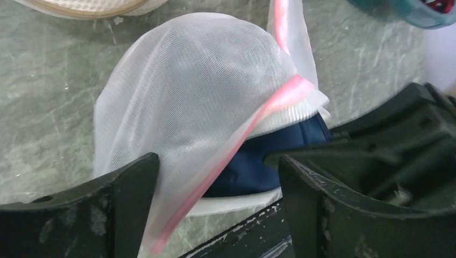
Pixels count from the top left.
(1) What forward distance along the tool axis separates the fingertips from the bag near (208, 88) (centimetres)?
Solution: 2.9 centimetres
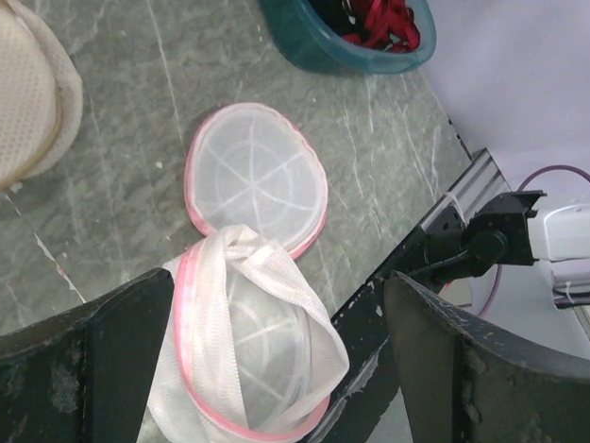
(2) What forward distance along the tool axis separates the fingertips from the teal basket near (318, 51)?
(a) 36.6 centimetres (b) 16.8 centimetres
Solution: a
